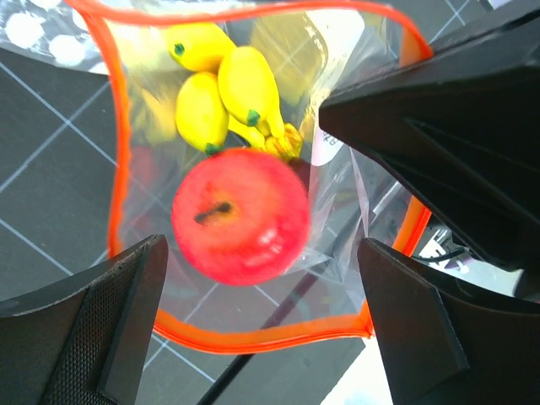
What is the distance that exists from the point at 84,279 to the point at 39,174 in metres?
0.28

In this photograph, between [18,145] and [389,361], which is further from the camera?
[18,145]

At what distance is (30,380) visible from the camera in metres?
0.06

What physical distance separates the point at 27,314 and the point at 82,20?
339 millimetres

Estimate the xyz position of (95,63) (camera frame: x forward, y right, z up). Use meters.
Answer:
(0.312, -0.167, 0.134)

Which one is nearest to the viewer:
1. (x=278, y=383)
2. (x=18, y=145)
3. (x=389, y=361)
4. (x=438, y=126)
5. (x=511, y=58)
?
(x=511, y=58)

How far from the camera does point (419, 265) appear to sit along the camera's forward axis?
0.11m

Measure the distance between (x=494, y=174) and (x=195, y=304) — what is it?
32.5 cm

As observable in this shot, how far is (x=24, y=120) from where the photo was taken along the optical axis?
306 millimetres

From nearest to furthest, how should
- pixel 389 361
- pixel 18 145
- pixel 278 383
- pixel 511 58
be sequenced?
pixel 511 58
pixel 389 361
pixel 18 145
pixel 278 383

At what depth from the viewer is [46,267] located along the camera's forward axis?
0.32 metres

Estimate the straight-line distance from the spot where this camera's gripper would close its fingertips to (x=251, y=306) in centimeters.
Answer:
24.0

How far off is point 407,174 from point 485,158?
28 millimetres

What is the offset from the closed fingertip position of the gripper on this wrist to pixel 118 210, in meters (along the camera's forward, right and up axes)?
(0.178, -0.148, 0.012)

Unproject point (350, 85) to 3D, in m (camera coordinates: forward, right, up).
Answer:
(0.113, 0.027, 0.041)

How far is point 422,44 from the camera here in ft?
0.28

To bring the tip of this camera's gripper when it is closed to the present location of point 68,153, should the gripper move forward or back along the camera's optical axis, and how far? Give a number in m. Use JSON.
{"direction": "forward", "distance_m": 0.167}

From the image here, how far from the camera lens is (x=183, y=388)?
13.95 inches

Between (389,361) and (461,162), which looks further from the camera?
(389,361)

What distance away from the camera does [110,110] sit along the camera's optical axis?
0.32m

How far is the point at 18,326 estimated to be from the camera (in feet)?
0.20

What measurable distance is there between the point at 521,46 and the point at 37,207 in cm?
37.0

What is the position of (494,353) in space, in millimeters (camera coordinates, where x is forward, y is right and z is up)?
(62, 42, -28)

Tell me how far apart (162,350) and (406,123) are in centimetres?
34.6

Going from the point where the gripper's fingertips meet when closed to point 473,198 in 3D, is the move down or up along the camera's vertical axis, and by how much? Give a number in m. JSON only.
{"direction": "up", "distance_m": 0.020}

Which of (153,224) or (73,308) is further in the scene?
(153,224)

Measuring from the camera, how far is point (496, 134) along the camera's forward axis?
0.242 ft
